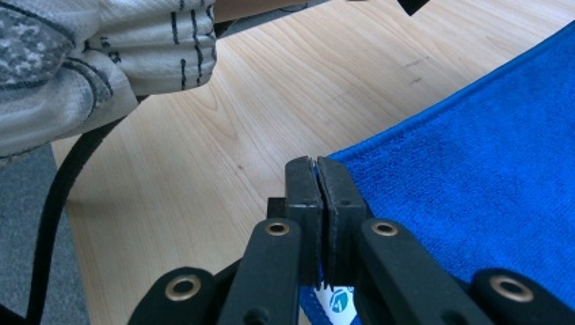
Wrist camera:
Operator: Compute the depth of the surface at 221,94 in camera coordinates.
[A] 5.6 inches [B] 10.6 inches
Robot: B
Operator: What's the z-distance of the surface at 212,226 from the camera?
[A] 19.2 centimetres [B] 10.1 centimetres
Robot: A
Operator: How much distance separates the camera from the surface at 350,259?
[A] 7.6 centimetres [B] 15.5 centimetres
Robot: A
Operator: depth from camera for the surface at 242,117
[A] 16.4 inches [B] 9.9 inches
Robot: B
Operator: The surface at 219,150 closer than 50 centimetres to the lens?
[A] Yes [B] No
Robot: A
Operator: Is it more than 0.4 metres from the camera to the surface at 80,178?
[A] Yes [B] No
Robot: B
